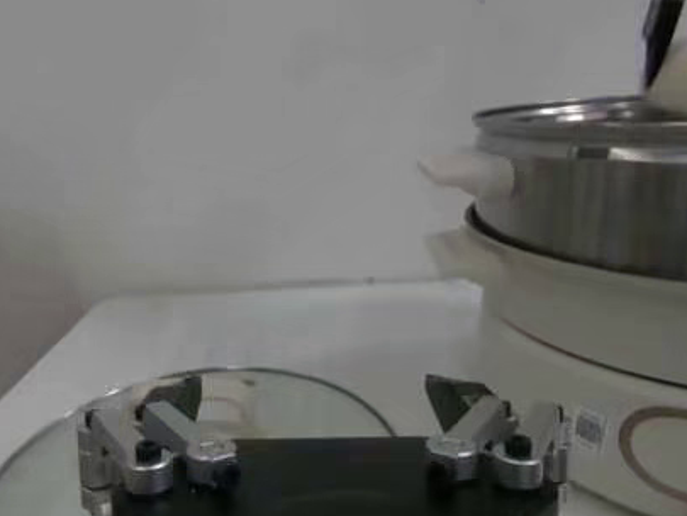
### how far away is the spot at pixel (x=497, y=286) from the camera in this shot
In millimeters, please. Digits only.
363

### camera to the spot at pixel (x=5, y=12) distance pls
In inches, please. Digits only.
24

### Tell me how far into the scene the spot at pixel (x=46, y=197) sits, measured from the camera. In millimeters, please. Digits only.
678

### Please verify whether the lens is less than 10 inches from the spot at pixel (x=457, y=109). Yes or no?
No.

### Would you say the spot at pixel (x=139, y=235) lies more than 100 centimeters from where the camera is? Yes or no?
No.

